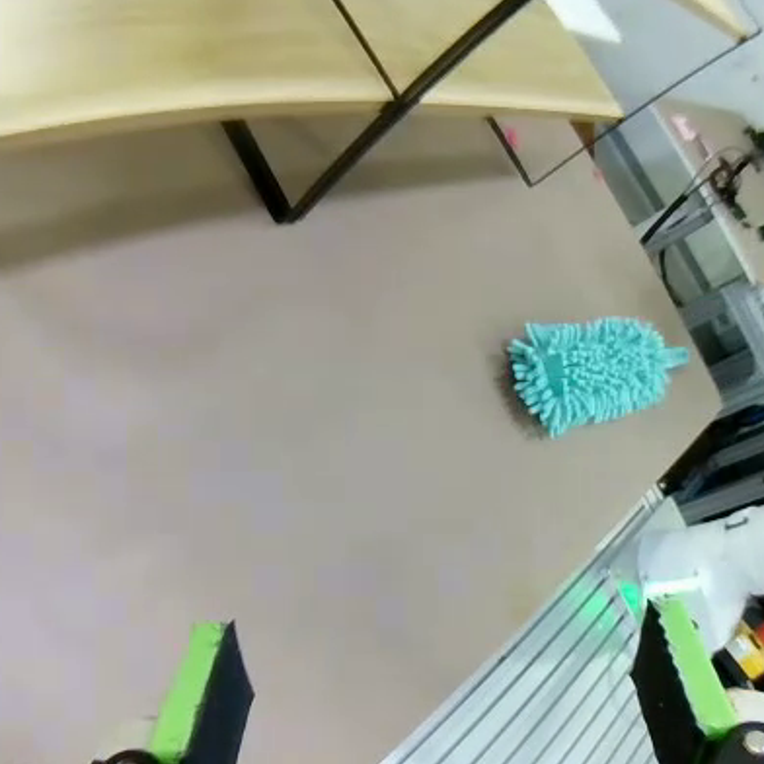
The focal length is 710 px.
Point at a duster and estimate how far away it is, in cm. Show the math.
Position in the image: (591, 371)
Endpoints: (594, 321), (602, 422)
Apparent span = sqrt((602 - 594)^2 + (422 - 321)^2) = 101 px
Physical span ≈ 11.2 cm
Depth = focal length * physical span / apparent span = 710 * 11.2 / 101 = 78.7 cm
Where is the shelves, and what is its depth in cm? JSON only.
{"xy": [110, 51], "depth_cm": 30.5}
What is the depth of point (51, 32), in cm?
28.2
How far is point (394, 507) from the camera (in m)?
0.551
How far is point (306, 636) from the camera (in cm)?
46.5
